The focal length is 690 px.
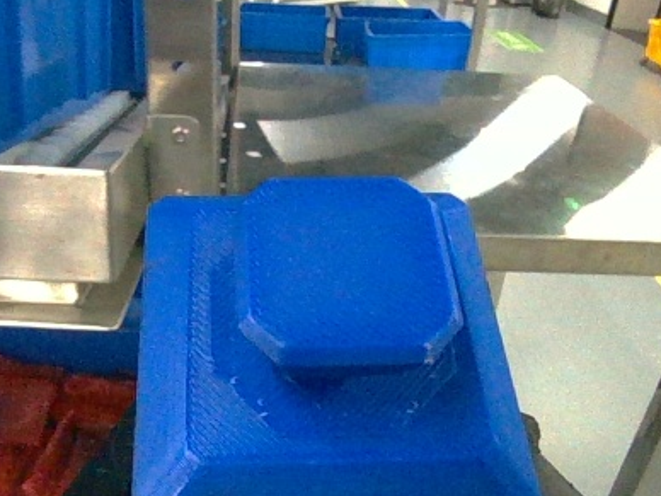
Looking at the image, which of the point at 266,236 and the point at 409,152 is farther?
the point at 409,152

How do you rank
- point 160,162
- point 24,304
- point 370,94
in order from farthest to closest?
point 370,94 → point 160,162 → point 24,304

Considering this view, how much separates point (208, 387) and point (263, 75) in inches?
42.49

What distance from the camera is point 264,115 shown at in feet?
3.047

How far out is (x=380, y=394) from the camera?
0.222ft

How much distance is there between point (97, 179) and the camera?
0.382m

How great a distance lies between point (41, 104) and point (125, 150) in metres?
0.162

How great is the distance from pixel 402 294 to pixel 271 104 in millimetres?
940

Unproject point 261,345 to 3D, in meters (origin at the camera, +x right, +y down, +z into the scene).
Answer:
(-0.006, 0.009, 0.061)

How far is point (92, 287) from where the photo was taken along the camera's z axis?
439mm

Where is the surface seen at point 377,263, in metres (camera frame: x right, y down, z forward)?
(0.004, 0.002, 0.068)

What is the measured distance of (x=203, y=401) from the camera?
0.065m

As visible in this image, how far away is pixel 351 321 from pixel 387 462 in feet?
0.046

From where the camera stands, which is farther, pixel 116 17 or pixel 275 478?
pixel 116 17

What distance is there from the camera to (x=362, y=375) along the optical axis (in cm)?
6.5

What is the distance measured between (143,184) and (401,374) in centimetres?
45.7

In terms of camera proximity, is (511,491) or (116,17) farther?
(116,17)

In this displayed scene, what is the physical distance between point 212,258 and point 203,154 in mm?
450

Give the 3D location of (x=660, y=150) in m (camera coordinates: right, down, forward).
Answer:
(0.401, -0.119, 0.895)

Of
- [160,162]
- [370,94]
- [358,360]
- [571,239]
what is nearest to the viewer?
[358,360]

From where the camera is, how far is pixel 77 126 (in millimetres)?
616

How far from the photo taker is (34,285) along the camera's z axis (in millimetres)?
408

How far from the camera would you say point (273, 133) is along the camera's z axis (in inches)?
34.27
